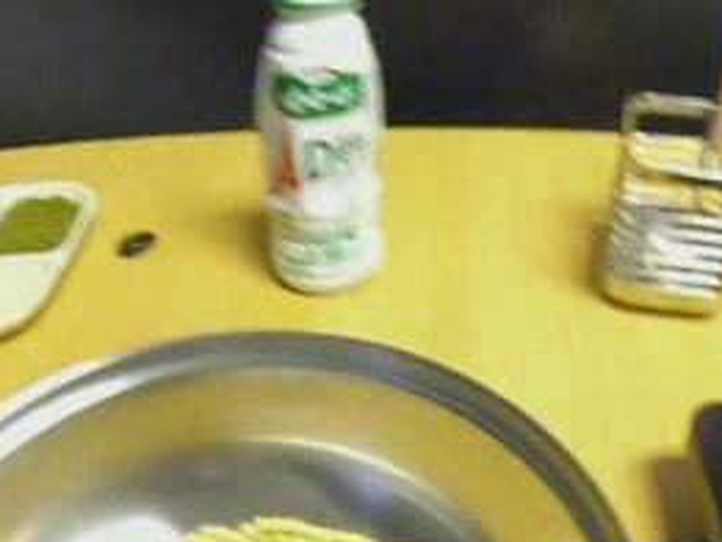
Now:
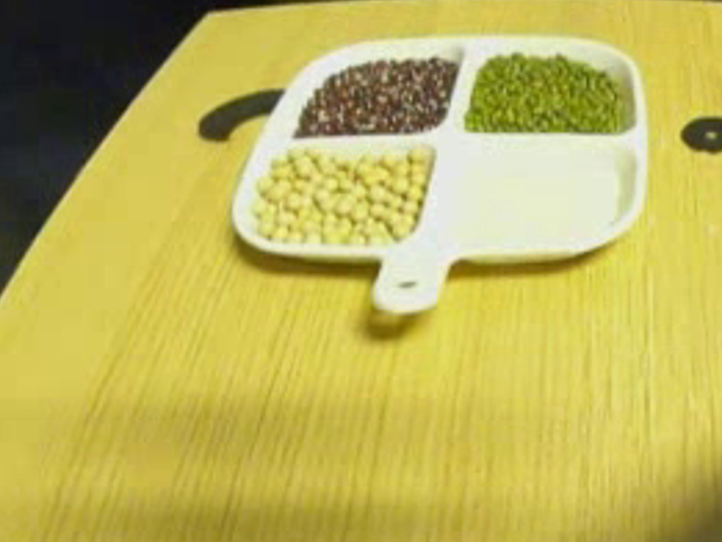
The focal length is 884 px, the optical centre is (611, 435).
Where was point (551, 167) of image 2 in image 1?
[9, 276]
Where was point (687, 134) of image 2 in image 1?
[120, 245]
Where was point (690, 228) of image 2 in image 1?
[88, 309]
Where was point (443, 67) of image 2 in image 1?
out of view
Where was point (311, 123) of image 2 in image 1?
out of view
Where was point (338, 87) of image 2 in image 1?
out of view
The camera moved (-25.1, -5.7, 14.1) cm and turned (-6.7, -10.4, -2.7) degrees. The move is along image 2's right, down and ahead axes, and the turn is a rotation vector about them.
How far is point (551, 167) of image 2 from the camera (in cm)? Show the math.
Match in image 1: (9, 276)
Lens distortion: too large to triangulate
Estimated depth: about 33.0 cm
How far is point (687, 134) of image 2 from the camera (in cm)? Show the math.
Match in image 1: (120, 245)
Lens distortion: too large to triangulate
Estimated depth: about 38.2 cm
